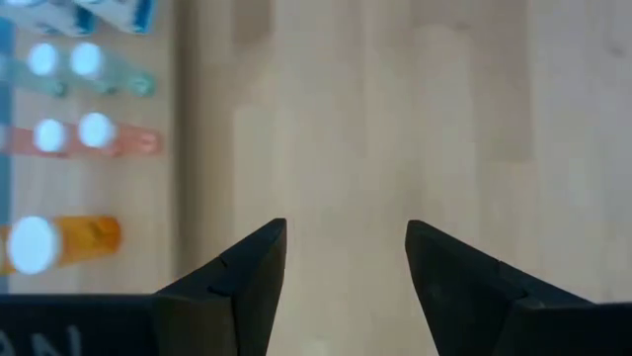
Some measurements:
Quick one: depth of the spot at (182, 236)? Write numbers in words. -> thirty-four centimetres
How far does the spot at (229, 288) lie from the point of view of this shot? Write numbers in words. -> six centimetres
How far does the spot at (609, 39) lie from the point of view of this shot? Write numbers in words. -> twenty-six centimetres
distance from the spot at (596, 181) to the spot at (45, 171)? Write numbers in words. -> fifty-two centimetres
Compare the depth of the spot at (461, 224) and the spot at (45, 171); which is closer to the camera? -> the spot at (461, 224)
How much distance separates the camera from the spot at (596, 181)? Write numbers in words. -> twenty-six centimetres
Has the spot at (104, 16) got more than 40 centimetres of space between it and the camera? Yes or no? -> no
